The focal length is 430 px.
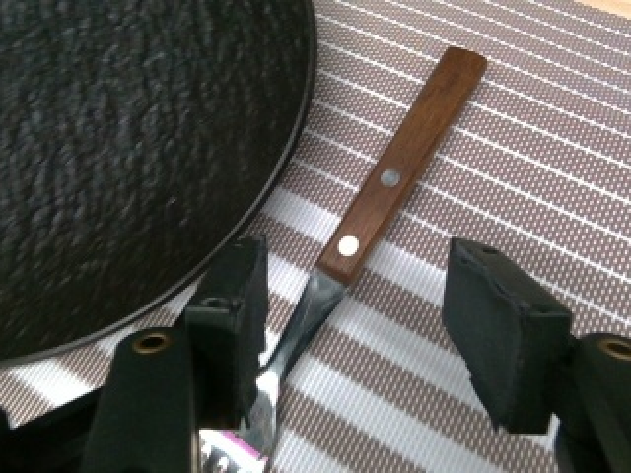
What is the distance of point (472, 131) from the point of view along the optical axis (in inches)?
6.28

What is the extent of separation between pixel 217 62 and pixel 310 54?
0.039 metres

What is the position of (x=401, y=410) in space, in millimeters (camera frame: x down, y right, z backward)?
(54, 27, -133)

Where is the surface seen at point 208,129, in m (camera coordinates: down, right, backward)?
(-0.038, -0.038, -0.153)

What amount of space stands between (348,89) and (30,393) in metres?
0.159

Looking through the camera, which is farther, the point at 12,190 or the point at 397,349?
the point at 12,190

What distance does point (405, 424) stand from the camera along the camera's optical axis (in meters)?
0.132

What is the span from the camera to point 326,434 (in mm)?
133

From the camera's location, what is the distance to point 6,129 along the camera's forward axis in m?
0.169

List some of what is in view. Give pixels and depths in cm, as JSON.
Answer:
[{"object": "dark plate", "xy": [75, 148], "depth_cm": 16.2}, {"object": "striped mat", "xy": [529, 198], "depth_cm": 15.0}, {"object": "fork", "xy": [361, 227], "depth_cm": 14.1}]

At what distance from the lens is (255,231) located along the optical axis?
0.510 ft

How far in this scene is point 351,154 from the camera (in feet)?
0.529

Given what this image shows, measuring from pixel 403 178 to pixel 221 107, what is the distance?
0.228 feet

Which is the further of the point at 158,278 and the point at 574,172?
the point at 574,172

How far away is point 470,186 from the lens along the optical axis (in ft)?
0.502

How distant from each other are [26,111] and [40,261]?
67mm

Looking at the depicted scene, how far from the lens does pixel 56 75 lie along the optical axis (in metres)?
0.174

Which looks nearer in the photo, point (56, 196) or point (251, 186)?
point (251, 186)
